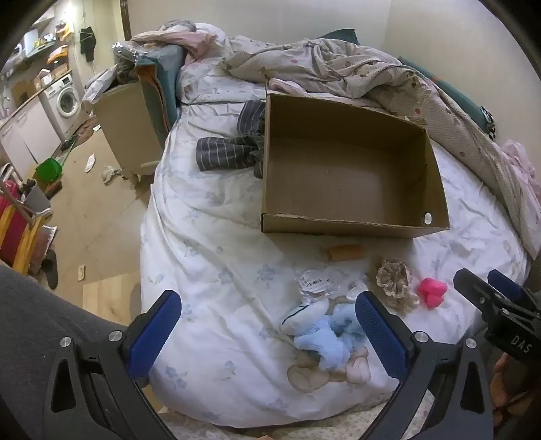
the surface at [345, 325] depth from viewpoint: 19.9 cm
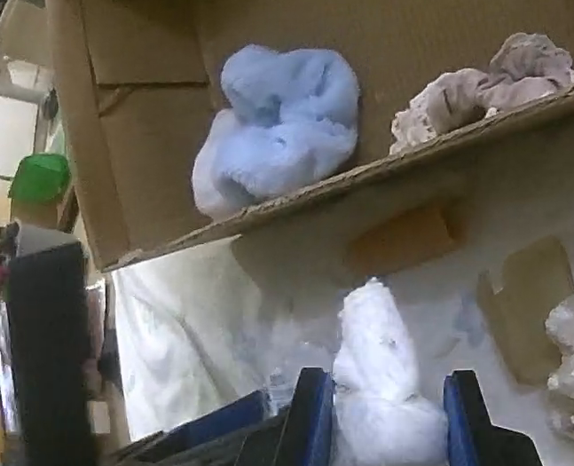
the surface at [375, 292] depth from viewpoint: 13.0 cm
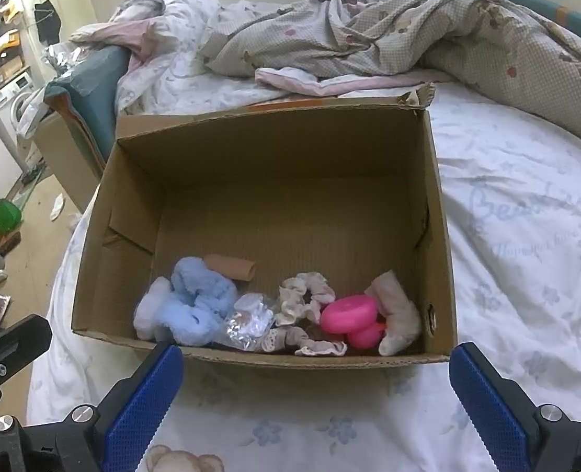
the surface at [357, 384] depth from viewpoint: 23.8 cm
